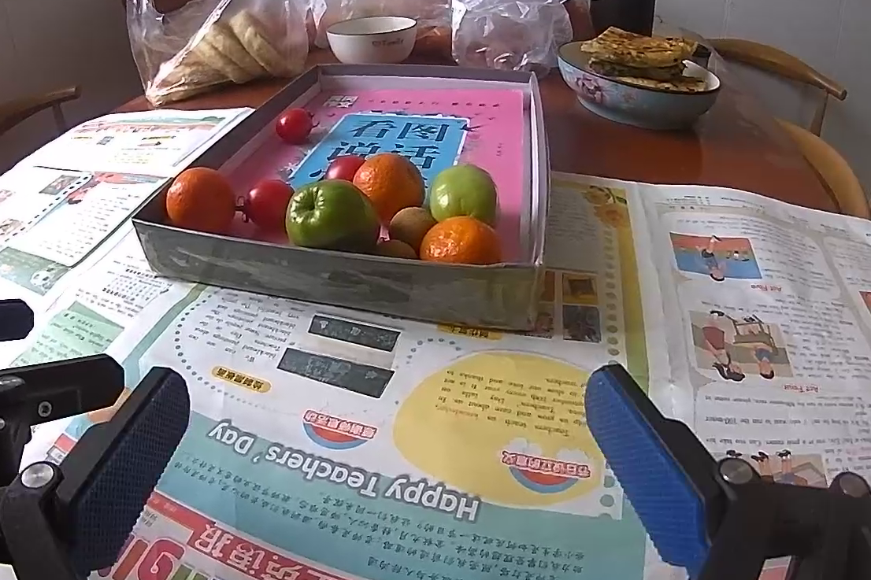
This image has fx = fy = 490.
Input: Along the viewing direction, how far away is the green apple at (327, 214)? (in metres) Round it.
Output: 0.22 metres
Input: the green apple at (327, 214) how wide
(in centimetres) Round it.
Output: 4 centimetres
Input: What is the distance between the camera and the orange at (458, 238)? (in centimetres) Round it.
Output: 22 centimetres
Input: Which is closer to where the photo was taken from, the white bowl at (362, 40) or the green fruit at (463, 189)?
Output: The green fruit
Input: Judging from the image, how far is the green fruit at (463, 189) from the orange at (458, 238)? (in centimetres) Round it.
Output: 4 centimetres
